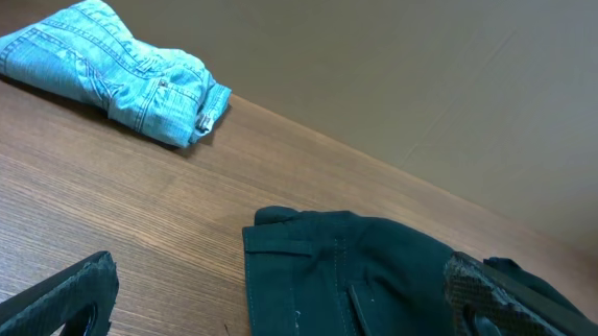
Q: Compute the distance between the fingertips and the fabric located at (75, 54). (Unit: cm)
A: 39.0 cm
